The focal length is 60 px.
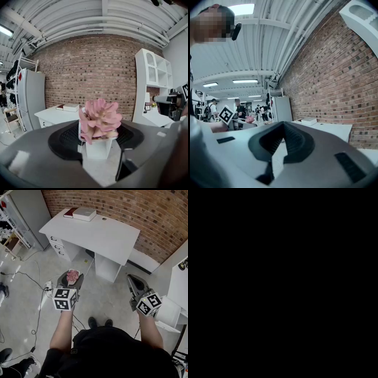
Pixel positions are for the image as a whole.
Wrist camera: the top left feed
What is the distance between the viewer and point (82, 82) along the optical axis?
108.4 cm

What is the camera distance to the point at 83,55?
1.04 meters

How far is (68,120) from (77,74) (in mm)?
847

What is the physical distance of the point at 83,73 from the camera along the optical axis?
1069 millimetres

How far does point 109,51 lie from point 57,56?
1285mm

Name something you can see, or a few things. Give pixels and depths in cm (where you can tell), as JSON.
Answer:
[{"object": "table", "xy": [53, 114], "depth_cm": 76.2}, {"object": "flower", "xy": [99, 118]}, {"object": "small white pot", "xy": [97, 148]}]

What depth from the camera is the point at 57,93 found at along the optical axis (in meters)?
1.17

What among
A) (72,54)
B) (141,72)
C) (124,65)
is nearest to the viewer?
(141,72)

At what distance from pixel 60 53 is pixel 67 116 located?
147.4cm

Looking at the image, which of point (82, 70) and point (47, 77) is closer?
point (82, 70)

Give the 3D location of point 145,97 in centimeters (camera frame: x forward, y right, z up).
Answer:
(80.7, 99.0, -7.8)

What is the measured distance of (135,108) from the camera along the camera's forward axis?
922 mm

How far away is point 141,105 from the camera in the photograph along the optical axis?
0.74m

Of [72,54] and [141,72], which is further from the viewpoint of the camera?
[72,54]

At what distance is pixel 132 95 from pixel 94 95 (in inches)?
31.07

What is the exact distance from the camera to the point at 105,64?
100.8cm

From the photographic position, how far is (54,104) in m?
1.20

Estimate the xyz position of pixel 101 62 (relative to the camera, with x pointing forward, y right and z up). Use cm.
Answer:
(101.2, 15.2, 63.2)
